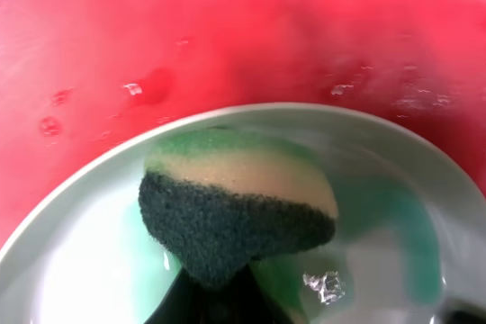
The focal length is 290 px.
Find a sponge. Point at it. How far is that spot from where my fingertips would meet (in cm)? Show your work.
Where the fingertips would meet: at (214, 266), depth ≈ 9.5 cm
Sponge: at (238, 203), depth ≈ 7.7 cm
Ahead = object depth - fingertip depth = 7.7 - 9.5 = -1.8 cm
Right of the fingertips ≈ 0.6 cm
Down from the fingertips ≈ -2.3 cm
Distance = sqrt(ahead^2 + right^2 + down^2) = sqrt((-1.8)^2 + 0.6^2 + (-2.3)^2) = 3.0 cm
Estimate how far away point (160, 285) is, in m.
0.103
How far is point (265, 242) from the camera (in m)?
0.080
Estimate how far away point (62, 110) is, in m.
0.087
